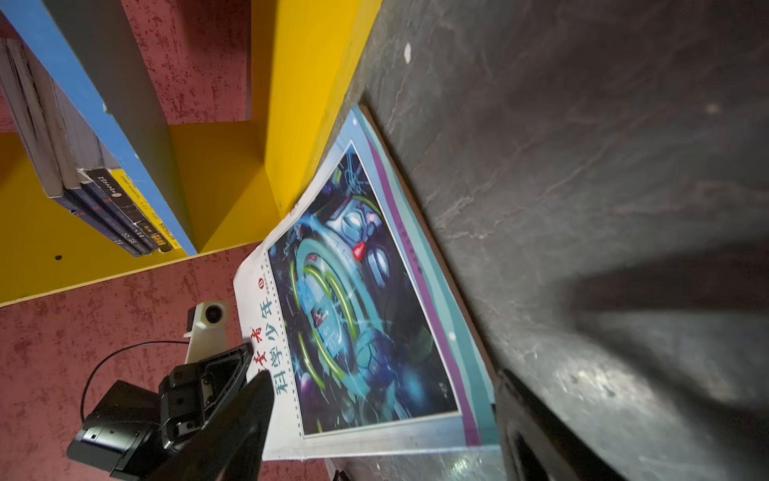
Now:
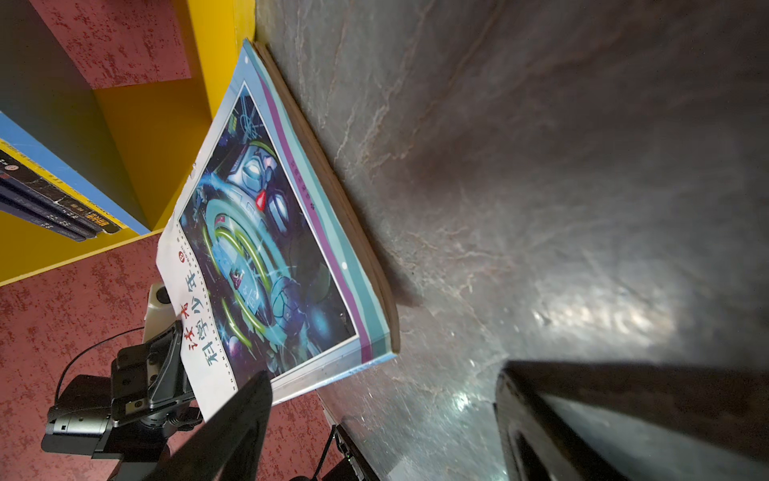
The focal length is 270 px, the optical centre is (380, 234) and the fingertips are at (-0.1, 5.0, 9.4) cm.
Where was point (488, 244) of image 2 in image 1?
[558, 321]
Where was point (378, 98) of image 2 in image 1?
[464, 190]
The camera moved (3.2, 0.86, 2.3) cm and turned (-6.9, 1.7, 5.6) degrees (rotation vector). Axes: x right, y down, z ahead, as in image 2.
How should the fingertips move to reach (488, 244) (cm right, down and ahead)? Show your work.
In image 1: (558, 321)
Lens distortion: small
Without the rotation = (558, 321) rotated by (6.9, -1.7, -5.6) degrees = (548, 269)
Disparity in x = 548 - 488 = 60 px
Pixels from centre = 548 - 380 = 168 px
Depth = (focal length * move right - pixels from centre * move ahead) / disparity = (270 * 3.2 - 168 * 2.3) / 60 = (864 - 386.4) / 60 = 477.6 / 60 = 8.0 cm
Right of the camera = (x - centre x) * depth / focal length = (488 - 380) * 8.0 / 270 = 3.2 cm
Down from the camera = (y - centre y) * depth / focal length = (244 - 234) * 8.0 / 270 = 0.3 cm
Offset = (right, down, depth) - fingertips = (3.2, 0.3, 8.0) - (-0.1, 5.0, 9.4) = (3.3, -4.7, -1.4) cm
If I closed now, would that point be between the fingertips? no
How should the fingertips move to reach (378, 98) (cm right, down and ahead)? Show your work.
In image 1: (464, 190)
Lens distortion: small
Without the rotation = (464, 190) rotated by (6.9, -1.7, -5.6) degrees = (451, 148)
Disparity in x = 451 - 378 = 73 px
Pixels from centre = 451 - 380 = 71 px
Depth = (focal length * move right - pixels from centre * move ahead) / disparity = (270 * 3.2 - 71 * 2.3) / 73 = (864 - 163.3) / 73 = 700.7 / 73 = 9.6 cm
Right of the camera: about -0.1 cm
Down from the camera: about -4.5 cm
Offset = (right, down, depth) - fingertips = (-0.1, -4.5, 9.6) - (-0.1, 5.0, 9.4) = (0.0, -9.5, 0.2) cm
If I closed now, would that point be between the fingertips? no
